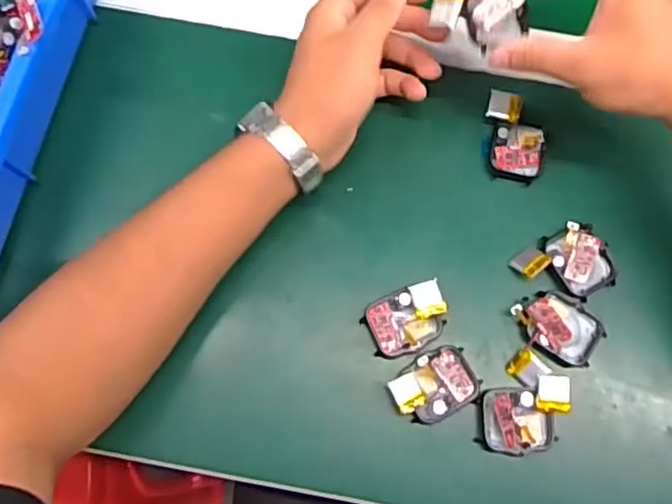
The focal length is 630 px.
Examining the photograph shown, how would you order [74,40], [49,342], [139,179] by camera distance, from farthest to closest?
1. [139,179]
2. [74,40]
3. [49,342]

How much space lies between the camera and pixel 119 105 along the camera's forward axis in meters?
0.470

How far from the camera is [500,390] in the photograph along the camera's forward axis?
1.250 ft

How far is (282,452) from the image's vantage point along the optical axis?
1.328 feet

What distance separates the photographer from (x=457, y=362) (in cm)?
38.3

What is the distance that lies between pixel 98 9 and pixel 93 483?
0.492 metres

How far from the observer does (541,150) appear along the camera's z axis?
419 mm

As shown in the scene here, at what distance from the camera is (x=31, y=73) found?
385 millimetres

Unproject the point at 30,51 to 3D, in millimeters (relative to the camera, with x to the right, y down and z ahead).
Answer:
(-179, -118, 379)

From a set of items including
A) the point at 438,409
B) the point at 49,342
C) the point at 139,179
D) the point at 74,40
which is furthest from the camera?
the point at 139,179

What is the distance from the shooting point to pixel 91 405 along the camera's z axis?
13.93 inches

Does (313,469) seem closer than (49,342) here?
No

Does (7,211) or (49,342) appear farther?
(7,211)

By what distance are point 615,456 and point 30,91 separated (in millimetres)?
418

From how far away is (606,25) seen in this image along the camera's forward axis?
0.322 metres

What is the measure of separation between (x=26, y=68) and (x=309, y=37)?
0.168 m

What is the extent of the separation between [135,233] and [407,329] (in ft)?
0.561

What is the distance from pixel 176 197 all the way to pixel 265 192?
1.91 inches

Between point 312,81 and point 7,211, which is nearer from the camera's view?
point 312,81

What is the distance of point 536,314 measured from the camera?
0.386 metres

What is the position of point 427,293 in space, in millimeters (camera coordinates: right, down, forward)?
(57, 26, 390)

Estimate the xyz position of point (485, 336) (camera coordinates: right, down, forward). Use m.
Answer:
(0.096, 0.054, 0.400)

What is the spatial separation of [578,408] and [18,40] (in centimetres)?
40.5
